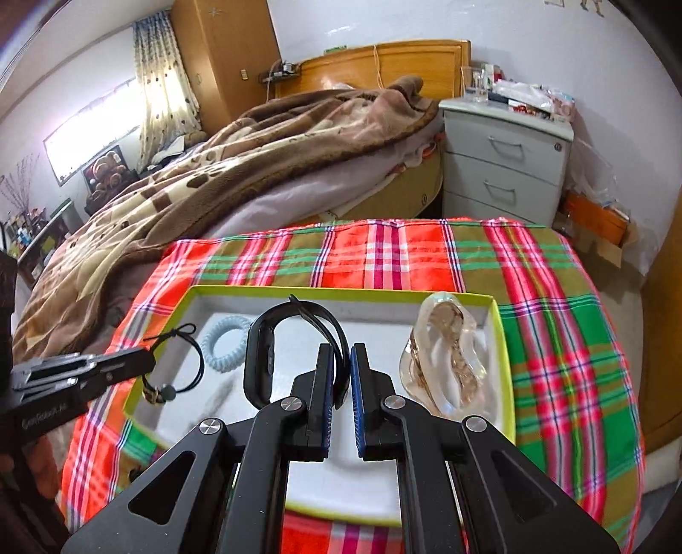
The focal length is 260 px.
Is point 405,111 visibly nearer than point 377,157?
No

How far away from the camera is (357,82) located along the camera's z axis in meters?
1.10

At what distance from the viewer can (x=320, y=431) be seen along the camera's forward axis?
0.07m

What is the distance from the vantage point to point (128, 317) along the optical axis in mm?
270

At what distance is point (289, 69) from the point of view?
1300mm

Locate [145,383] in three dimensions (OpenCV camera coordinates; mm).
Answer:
(-135, 68, 137)

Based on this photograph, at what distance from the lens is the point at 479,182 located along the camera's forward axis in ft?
2.20

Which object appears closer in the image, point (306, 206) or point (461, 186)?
point (306, 206)

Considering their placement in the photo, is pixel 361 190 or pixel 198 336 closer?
pixel 198 336

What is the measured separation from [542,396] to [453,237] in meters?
0.18

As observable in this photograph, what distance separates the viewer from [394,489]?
0.399 ft

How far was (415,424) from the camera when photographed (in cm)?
6.7

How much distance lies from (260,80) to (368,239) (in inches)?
77.52

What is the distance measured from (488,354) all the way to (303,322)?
0.15 meters

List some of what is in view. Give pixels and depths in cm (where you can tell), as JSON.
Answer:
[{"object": "brown blanket", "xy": [213, 171]}, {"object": "grey nightstand", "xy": [507, 162], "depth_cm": 56.5}, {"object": "yellow-rimmed white tray", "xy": [499, 341], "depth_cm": 14.9}, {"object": "pale blue coil hair tie", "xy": [222, 341]}, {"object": "thin black cord bracelet", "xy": [179, 362]}, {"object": "black wristband", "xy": [264, 354], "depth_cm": 13.0}]

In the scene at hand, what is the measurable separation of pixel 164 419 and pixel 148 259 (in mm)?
355

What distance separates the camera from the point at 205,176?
0.69 metres

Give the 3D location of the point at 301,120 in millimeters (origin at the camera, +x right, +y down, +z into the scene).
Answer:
(-148, -647, 870)
